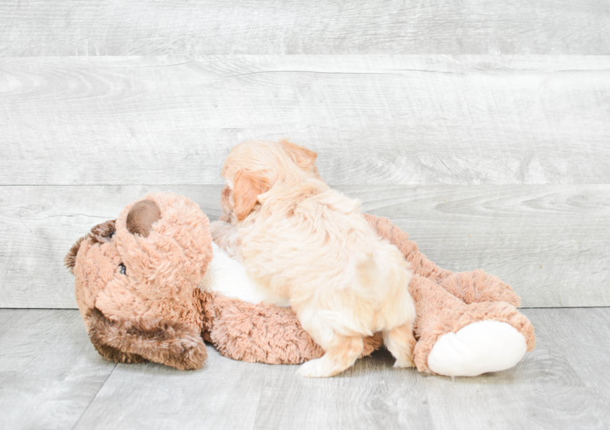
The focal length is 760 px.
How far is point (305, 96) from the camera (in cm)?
93.5
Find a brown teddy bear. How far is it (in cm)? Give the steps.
Pixel: (188, 304)
Edges: (65, 263), (532, 330)
Span in the image = √((532 - 65)² + (330 - 263)²) = 472 px
Real span ≈ 48.7 cm
Distance from the camera = focal length × real span / span in the image = 760 × 48.7 / 472 = 78.4 cm
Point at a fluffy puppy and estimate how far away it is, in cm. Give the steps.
Pixel: (314, 254)
Edges: (233, 148), (403, 366)
Span in the image = √((403 - 233)² + (366 - 148)²) = 276 px
Real span ≈ 27.6 cm
Distance from the camera = focal length × real span / span in the image = 760 × 27.6 / 276 = 76.0 cm
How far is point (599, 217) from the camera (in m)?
0.978
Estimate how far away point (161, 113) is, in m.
0.934
